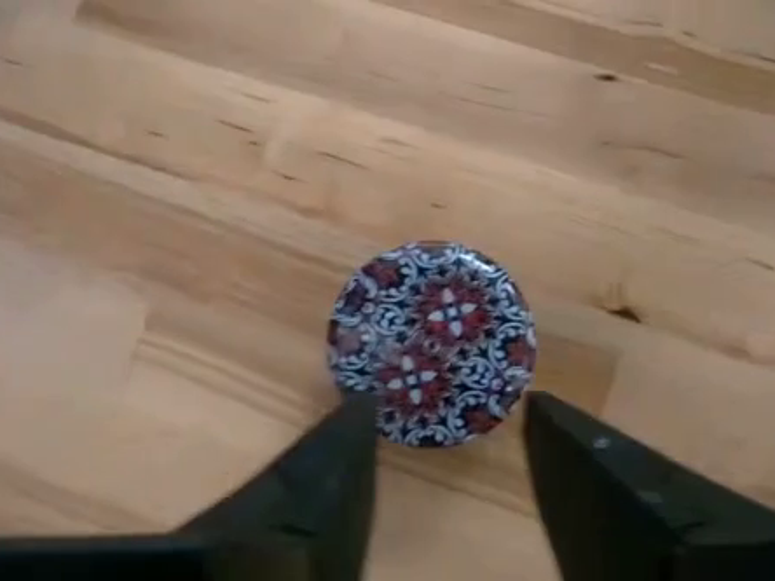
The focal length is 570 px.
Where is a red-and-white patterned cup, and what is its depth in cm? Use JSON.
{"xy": [430, 342], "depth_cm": 16.2}
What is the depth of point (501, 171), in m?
0.21
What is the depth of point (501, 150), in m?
0.21
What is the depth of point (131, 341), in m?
0.21
